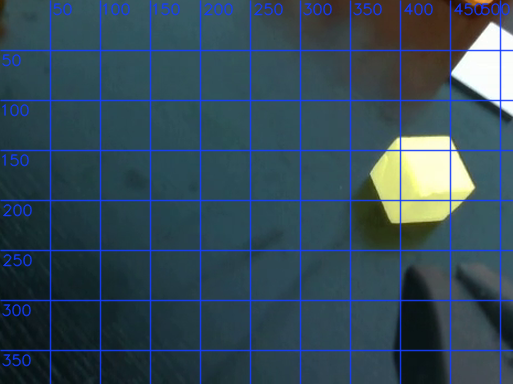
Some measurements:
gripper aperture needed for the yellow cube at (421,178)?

5.0cm

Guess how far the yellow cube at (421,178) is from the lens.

36.2cm

